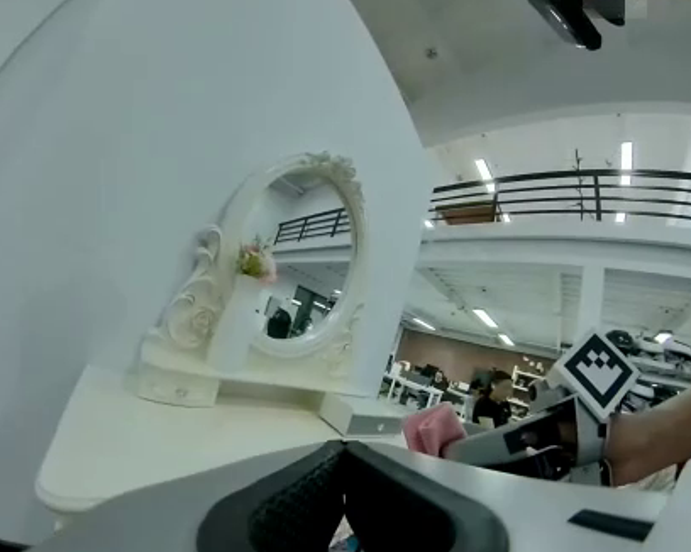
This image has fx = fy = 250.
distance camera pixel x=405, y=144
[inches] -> 54.0 inches.
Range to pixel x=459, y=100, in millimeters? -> Maybe 3057 millimeters.
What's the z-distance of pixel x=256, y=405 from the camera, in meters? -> Roughly 0.621 meters from the viewpoint.
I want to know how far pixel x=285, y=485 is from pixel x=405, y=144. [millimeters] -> Approximately 1578 millimeters.
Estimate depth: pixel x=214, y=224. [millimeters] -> Close to 662 millimeters.
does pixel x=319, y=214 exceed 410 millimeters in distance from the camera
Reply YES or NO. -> YES.
